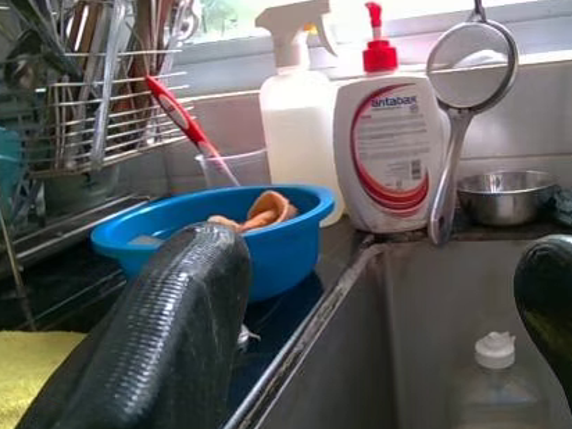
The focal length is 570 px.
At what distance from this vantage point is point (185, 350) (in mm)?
68

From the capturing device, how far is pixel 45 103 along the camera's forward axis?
0.427m

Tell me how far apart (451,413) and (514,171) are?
0.213m

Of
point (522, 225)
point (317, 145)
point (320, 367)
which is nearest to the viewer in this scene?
point (320, 367)

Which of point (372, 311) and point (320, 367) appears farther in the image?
point (372, 311)

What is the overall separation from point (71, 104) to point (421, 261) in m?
0.299

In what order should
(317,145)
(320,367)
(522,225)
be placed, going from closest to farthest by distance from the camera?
(320,367) < (522,225) < (317,145)

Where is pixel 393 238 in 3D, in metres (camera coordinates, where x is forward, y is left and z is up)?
(0.471, -0.093, -0.020)

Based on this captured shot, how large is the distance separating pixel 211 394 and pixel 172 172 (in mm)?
548

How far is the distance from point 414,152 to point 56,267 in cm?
32.1

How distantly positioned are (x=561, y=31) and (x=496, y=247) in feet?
0.770

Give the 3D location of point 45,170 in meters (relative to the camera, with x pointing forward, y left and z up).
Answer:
(0.436, 0.178, 0.033)

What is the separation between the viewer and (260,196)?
436mm

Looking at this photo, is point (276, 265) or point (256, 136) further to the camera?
point (256, 136)

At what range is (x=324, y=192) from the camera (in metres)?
0.411

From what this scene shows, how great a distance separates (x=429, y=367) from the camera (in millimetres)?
490

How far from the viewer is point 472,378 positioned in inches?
16.05

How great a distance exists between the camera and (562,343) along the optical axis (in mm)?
84

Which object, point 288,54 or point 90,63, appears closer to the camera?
point 90,63

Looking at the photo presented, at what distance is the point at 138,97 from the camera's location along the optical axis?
487mm

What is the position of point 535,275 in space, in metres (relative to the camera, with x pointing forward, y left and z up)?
(0.094, -0.045, -0.011)

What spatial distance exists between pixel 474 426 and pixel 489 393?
0.100ft

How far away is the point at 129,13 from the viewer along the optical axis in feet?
1.552
